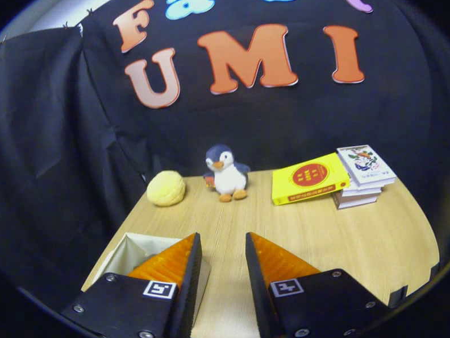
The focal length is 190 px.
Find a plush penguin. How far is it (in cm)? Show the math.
Pixel: (225, 172)
Endpoints: (211, 172), (247, 174)
Apparent span = sqrt((247 - 211)^2 + (174 - 172)^2) = 36 px
True span: about 13.4 cm
Depth = focal length * true span / apparent span = 190 * 13.4 / 36 = 70.7 cm
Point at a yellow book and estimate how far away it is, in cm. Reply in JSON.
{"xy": [309, 178], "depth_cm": 57.1}
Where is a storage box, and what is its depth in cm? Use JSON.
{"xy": [130, 251], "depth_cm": 39.4}
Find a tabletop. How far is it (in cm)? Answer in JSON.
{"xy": [306, 238], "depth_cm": 44.3}
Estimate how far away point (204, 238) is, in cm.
54.5
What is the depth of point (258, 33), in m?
0.538
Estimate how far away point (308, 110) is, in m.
0.668
